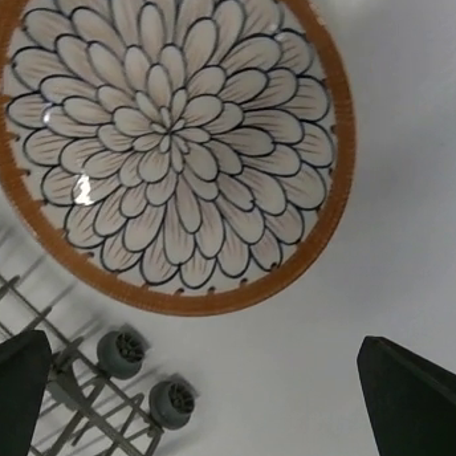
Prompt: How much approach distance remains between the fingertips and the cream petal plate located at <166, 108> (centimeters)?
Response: 17.4 cm

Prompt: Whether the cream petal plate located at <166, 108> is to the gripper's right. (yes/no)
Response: No

